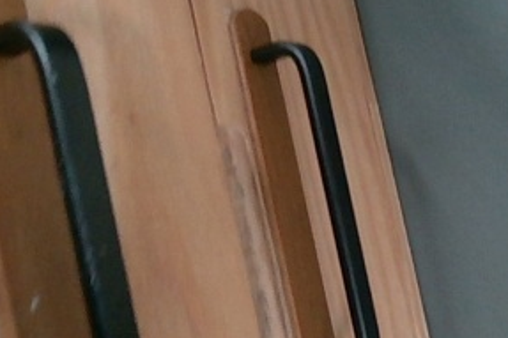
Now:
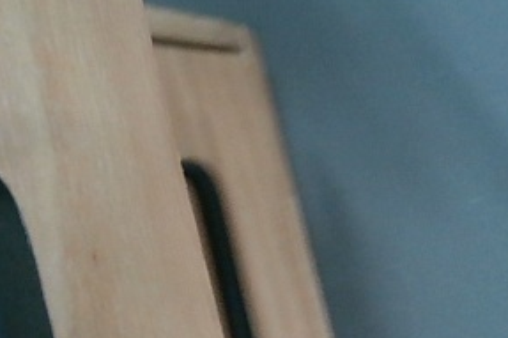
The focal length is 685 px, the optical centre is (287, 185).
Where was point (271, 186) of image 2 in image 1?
[357, 91]
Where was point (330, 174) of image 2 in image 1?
[410, 82]
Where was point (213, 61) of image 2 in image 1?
out of view
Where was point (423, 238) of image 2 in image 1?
[496, 138]
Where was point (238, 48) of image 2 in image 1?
out of view
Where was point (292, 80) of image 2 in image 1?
out of view
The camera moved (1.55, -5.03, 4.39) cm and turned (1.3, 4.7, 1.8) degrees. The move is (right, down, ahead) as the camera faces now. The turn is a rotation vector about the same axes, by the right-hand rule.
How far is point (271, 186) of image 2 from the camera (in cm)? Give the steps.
In image 1: (357, 91)
Lens distortion: small
With the camera's turn undone = (357, 91) rotated by (-1.3, -4.7, -1.8) degrees = (298, 106)
Parallax in y = 106 - 186 = -80 px
Pixels from centre = 106 - 185 = -79 px
Depth = (focal length × move down - pixels from centre × move ahead) / parallax = (685 × (-5.03) - (-79) × 4.39) / (-80) = (-3445.55 - (-346.81)) / (-80) = -3098.74 / (-80) = 38.7 cm
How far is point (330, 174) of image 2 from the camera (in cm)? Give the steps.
In image 1: (410, 82)
Lens distortion: small
With the camera's turn undone = (410, 82) rotated by (-1.3, -4.7, -1.8) degrees = (349, 96)
Parallax in y = 96 - 174 = -78 px
Pixels from centre = 96 - 185 = -89 px
Depth = (focal length × move down - pixels from centre × move ahead) / parallax = (685 × (-5.03) - (-89) × 4.39) / (-78) = (-3445.55 - (-390.71)) / (-78) = -3054.84 / (-78) = 39.2 cm
